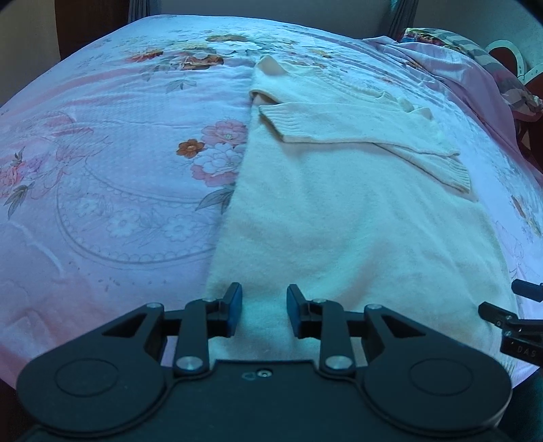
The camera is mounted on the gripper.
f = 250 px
> As seen in the photo, which lies farther from the camera: the surface at (x=380, y=207) or the surface at (x=135, y=285)?
surface at (x=380, y=207)
> The surface at (x=481, y=242) is how far from the camera? (in centimetres) Digits only.
25.0
> Where along the depth axis is the surface at (x=218, y=140), counting from the camera? (in centimetres) Digits only.
26.5
> The surface at (x=107, y=139) and the surface at (x=135, y=285): distance? (in centimetres) Digits only.
20.4
> Estimate depth: the surface at (x=107, y=139). (in centimetres) Digits only.
25.0
> What's the distance from my viewpoint to the surface at (x=147, y=172)? (in centimetres) Digits only.
22.3
> Are the camera and the surface at (x=350, y=250) separated by more than 50 centimeters? True or false?
False.
> The surface at (x=218, y=140) from the surface at (x=147, y=172), distance? (in centimetres) Digits only.
8.7
